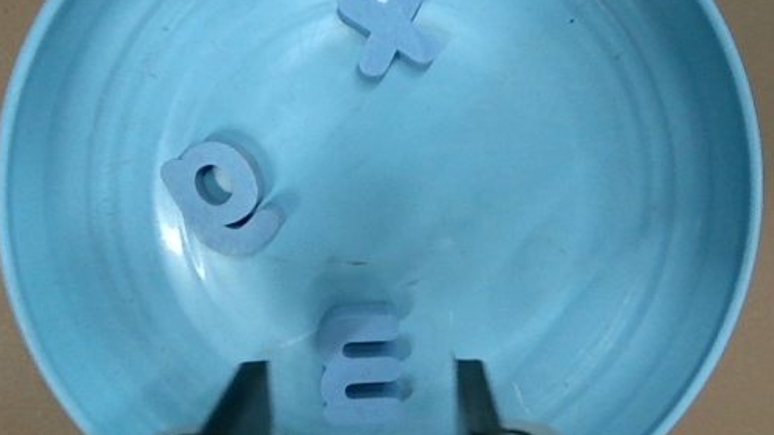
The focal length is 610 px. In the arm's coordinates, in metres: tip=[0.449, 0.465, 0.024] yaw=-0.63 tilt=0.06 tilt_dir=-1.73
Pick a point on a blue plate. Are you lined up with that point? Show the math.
Blue plate: pixel (542, 190)
Where the gripper would land: (362, 358)
Gap right in the image ≈ 0.053 m
Gap up in the image ≈ 0.049 m
Image right, in the arm's axes = (cos(yaw), sin(yaw)) = (cos(-0.63), sin(-0.63)) = (0.808, -0.589)
Image up, in the arm's axes = (-sin(yaw), cos(yaw)) = (0.589, 0.808)
Move = gap right * image right + gap up * image up = 0.053 * (0.808, -0.589) + 0.049 * (0.589, 0.808) = (0.072, 0.008) m
Goal = tip + move = (0.449, 0.465) + (0.072, 0.008) = (0.521, 0.473) m
Length of the move = sqrt(0.072^2 + 0.008^2) = 0.072 m
Lined up (within 0.02 m)? 0.072 >= 0.02, so no
